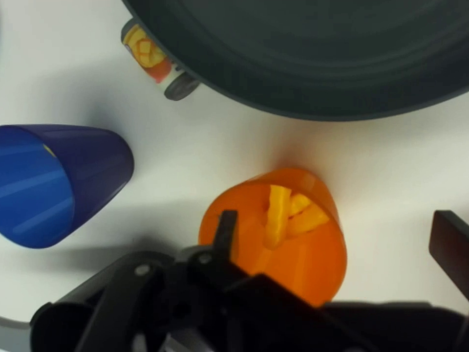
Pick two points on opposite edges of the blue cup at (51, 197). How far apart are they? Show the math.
True span ≈ 7.6 cm
Edge pixels: (51, 124), (51, 246)
Span in the image = 246 - 124 = 122 px
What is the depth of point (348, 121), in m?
0.172
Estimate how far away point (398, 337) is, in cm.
8.5
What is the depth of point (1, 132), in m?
0.214
